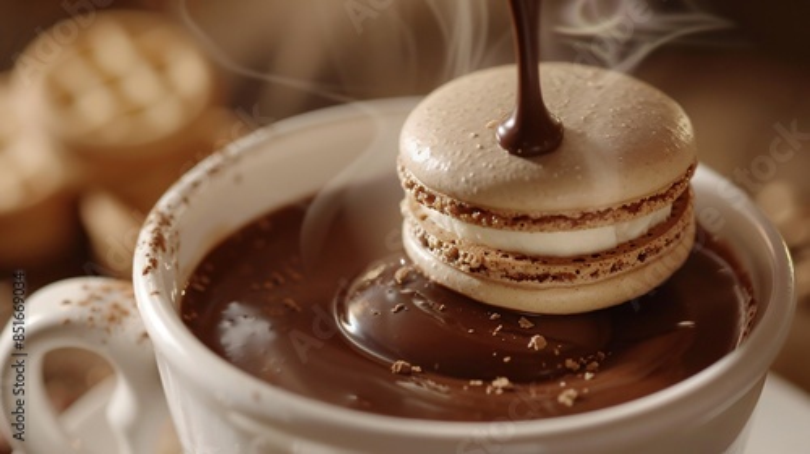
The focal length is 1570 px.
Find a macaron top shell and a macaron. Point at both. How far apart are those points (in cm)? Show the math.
Macaron top shell: pixel (564, 177), depth ≈ 23.0 cm
Macaron: pixel (549, 197), depth ≈ 22.9 cm
Gap across the image ≈ 0.4 cm
Depth gap = 23.0 - 22.9 = 0.1 cm
Straight-line distance = √(gap across the image² + depth gap²) = √(0.4² + 0.1²) = 0.4 cm
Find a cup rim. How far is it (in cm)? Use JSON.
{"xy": [352, 419], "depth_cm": 21.5}
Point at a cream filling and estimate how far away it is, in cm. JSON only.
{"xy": [551, 237], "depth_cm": 23.4}
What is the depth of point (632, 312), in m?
0.246
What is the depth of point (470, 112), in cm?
24.8
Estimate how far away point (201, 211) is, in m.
0.275
